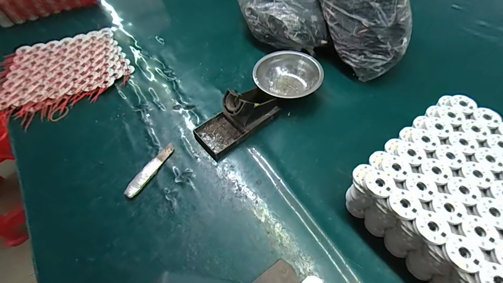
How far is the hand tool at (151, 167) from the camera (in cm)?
38.5
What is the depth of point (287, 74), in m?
0.458
